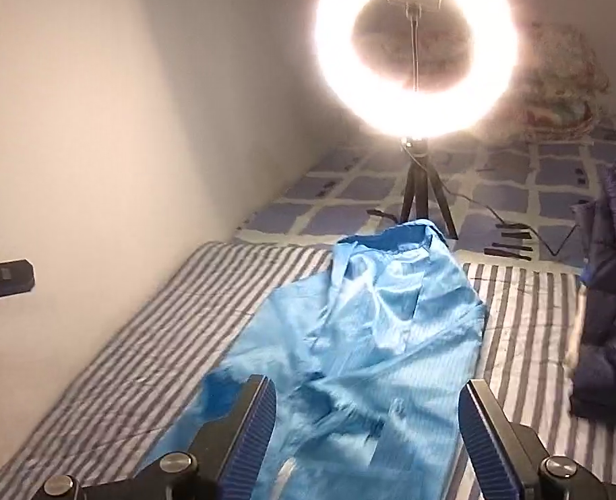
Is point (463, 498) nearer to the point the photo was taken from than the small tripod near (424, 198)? Yes.
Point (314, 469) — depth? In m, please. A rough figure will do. ~0.37 metres.
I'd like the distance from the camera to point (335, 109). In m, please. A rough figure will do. ~1.16 metres.
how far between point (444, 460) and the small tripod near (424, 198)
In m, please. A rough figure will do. ~0.41 metres.
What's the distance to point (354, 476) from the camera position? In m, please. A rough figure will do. ~0.35 metres.
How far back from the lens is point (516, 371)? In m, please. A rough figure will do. ~0.42 metres.
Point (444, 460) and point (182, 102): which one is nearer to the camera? Point (444, 460).
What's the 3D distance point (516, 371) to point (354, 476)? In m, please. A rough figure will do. ~0.22 metres.
